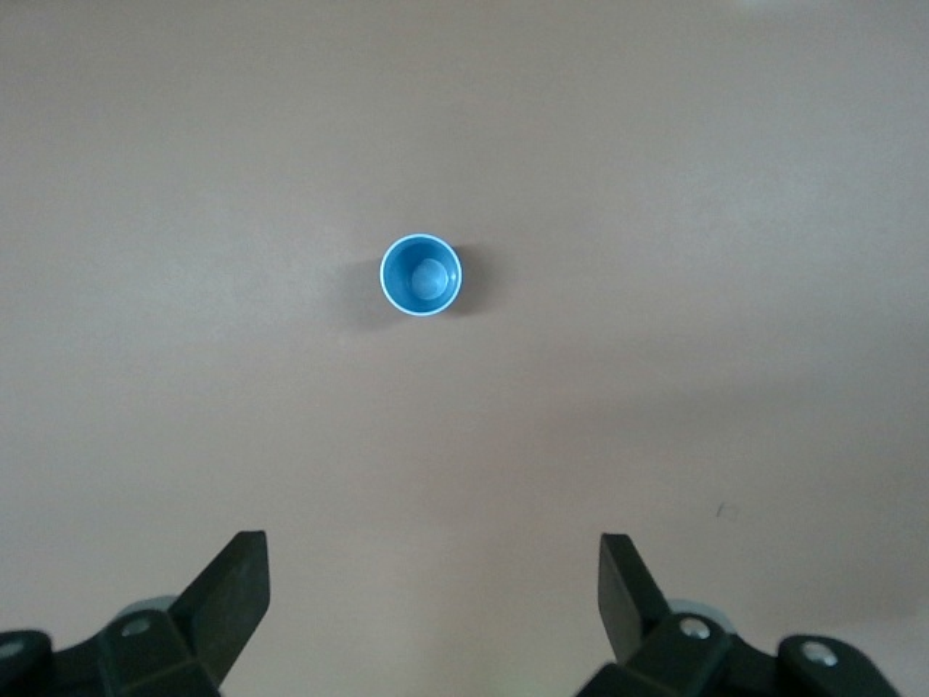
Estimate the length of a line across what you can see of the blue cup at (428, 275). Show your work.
Actual size ≈ 8.1 cm
Endpoints: (381, 275), (460, 275)
Size in pixels = 460 - 381 = 79 px
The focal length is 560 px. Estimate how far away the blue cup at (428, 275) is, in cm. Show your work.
Distance = focal length × actual size / size in pixels = 560 × 8.1 / 79 = 57.4 cm
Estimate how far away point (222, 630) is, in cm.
12.7
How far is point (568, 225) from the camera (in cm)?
64.1
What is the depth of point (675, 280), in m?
0.650
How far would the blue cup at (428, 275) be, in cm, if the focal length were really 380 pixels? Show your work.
Distance = focal length × actual size / size in pixels = 380 × 8.1 / 79 = 39.0 cm
